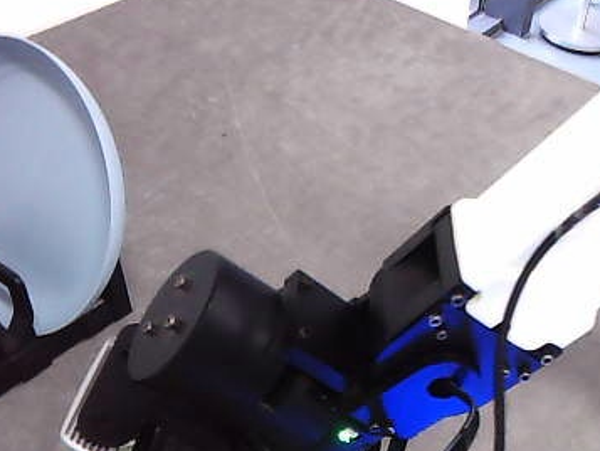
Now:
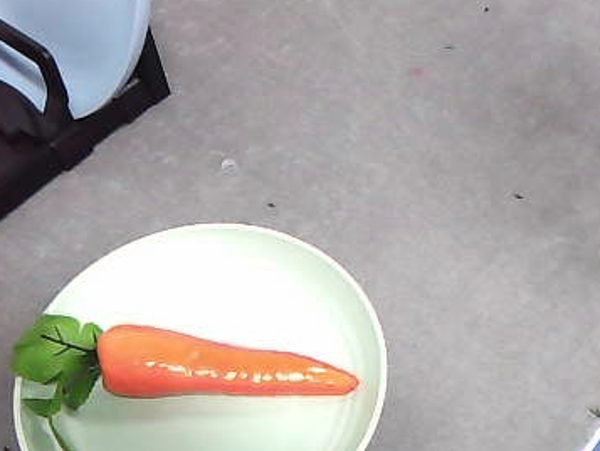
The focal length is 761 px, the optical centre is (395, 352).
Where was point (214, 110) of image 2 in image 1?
hidden
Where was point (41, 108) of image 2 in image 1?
[5, 325]
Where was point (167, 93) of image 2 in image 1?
[129, 311]
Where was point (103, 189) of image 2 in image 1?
[58, 401]
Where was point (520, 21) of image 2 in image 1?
hidden
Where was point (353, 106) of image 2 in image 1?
hidden
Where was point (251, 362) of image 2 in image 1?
out of view
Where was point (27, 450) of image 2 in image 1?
out of view
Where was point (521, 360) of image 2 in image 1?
out of view
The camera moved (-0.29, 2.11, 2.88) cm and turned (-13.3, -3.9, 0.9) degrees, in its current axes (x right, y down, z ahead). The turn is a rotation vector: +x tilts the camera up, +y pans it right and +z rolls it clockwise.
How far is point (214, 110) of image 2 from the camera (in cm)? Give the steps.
Same point in image 1: hidden, so can't triangulate
Depth ≈ 53.8 cm
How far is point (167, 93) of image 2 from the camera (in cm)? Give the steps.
Same point in image 1: (129, 311)
Lens distortion: small
With the camera's turn undone = (129, 311) rotated by (13.3, 3.9, -0.9) degrees = (175, 135)
Shift in y = 135 − 93 = 42 px
Pixels from centre = 135 − 352 = -217 px
Depth = (focal length × move down − pixels from centre × move ahead) ÷ shift = (761 × 2.11 − (-217) × 2.88) ÷ 42 = (1605.71 − (-624.96)) ÷ 42 = 2230.67 ÷ 42 = 53.1 cm
